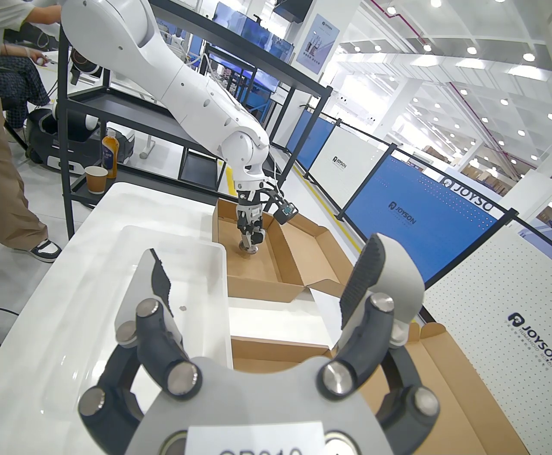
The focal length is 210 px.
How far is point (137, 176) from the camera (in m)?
0.868
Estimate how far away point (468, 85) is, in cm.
356.1
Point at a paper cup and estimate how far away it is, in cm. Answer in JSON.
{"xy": [96, 176], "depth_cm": 69.2}
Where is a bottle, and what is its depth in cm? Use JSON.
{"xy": [110, 144], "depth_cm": 73.5}
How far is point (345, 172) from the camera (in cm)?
262.0
